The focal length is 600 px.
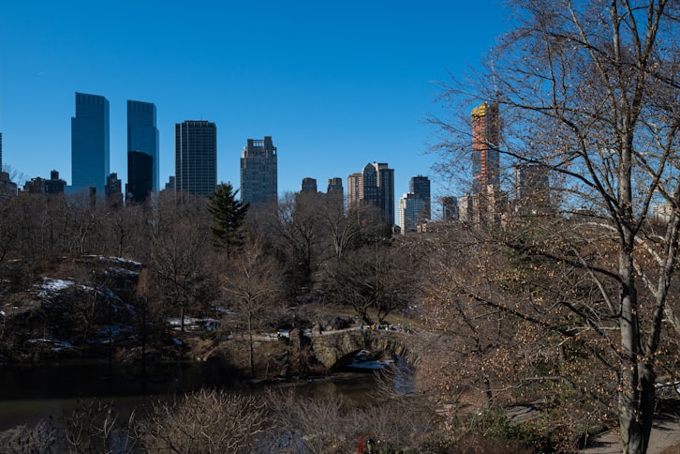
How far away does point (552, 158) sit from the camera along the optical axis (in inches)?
288

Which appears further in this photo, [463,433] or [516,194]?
[463,433]

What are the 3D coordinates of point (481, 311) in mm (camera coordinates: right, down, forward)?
(3671, 2209, 15680)

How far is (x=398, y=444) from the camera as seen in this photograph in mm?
14252

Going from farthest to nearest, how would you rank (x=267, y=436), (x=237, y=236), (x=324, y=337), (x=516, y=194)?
(x=237, y=236) → (x=324, y=337) → (x=267, y=436) → (x=516, y=194)

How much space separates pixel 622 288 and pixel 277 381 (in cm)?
2658

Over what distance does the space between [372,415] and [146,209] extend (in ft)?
217

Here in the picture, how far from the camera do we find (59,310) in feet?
135

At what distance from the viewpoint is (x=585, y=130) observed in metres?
7.40

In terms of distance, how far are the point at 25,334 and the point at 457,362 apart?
32849mm

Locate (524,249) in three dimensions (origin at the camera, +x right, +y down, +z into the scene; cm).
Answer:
(224, 27, 739)

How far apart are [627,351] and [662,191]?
192 centimetres

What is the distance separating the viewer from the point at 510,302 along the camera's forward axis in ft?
32.4

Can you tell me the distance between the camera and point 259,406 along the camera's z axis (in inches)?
569

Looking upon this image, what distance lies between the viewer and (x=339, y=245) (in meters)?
52.5

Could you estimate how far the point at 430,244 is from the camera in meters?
10.9

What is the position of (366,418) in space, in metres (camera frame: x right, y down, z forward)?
(0.66, 4.77, 14.81)

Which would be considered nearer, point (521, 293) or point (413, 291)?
point (521, 293)

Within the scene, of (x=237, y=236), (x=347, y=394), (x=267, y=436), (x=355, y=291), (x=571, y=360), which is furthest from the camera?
(x=237, y=236)

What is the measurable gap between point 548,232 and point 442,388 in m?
4.98

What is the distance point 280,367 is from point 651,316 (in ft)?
86.1

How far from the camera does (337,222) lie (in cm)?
5418
